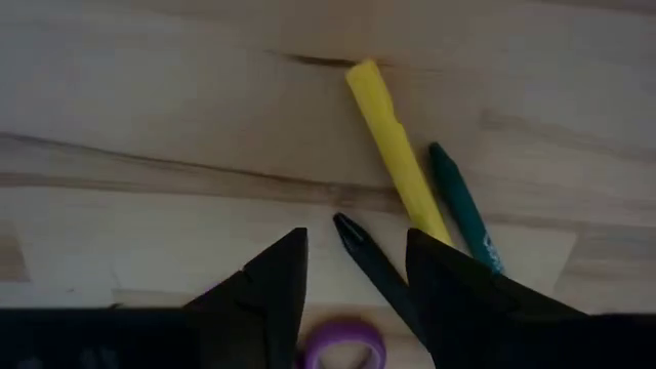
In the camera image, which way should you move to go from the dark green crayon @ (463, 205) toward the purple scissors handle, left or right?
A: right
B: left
B
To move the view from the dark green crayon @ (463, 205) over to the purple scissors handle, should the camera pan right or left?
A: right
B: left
B
